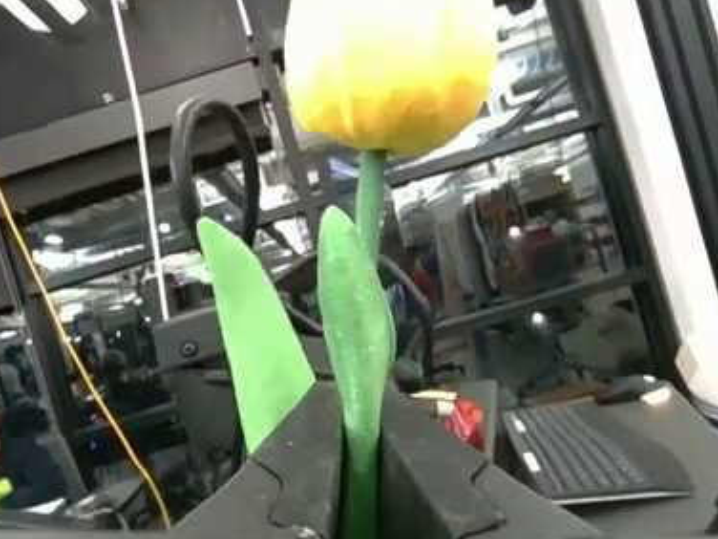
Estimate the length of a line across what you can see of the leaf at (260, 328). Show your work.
Physical span ≈ 1.3 cm
Endpoints: (222, 337), (289, 322)
Apparent span = √((289 - 222)² + (337 - 322)²) = 69 px
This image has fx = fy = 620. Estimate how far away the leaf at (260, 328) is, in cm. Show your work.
Distance = focal length × physical span / apparent span = 620 × 1.3 / 69 = 11.7 cm
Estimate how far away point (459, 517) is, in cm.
6.1
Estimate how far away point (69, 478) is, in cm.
253.9
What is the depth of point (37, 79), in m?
2.996
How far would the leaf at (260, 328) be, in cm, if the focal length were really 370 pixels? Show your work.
Distance = focal length × physical span / apparent span = 370 × 1.3 / 69 = 7.0 cm
